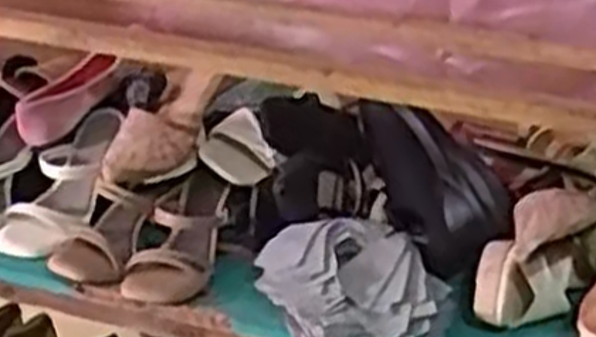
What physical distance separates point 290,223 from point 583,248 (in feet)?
1.043

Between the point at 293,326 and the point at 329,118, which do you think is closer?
the point at 293,326

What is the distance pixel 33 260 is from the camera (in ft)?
4.226

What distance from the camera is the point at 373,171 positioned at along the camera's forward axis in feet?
4.358

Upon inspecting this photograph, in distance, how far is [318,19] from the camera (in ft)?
4.853

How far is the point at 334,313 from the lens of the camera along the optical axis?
1163mm

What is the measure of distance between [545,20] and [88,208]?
63.0 centimetres

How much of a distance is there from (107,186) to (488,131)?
481 millimetres

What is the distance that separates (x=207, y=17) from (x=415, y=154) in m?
0.369

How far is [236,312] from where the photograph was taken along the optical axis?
121.1cm

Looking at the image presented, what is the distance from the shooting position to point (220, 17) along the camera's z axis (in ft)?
4.885

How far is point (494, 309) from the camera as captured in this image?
118.5 cm

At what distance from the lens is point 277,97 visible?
1.419 metres

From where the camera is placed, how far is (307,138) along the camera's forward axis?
1.405 metres

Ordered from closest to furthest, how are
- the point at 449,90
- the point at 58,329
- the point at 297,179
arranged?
the point at 449,90, the point at 297,179, the point at 58,329

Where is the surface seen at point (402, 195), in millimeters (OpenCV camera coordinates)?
(121, 31, 1308)

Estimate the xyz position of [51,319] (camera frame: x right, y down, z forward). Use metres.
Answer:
(-0.370, 0.226, 1.652)

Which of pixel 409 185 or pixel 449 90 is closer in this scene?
pixel 449 90

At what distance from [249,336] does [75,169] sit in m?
0.319

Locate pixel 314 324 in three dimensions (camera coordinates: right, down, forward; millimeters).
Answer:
(17, 163, 1165)

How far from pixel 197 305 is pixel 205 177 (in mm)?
188

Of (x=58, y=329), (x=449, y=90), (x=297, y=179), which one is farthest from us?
(x=58, y=329)
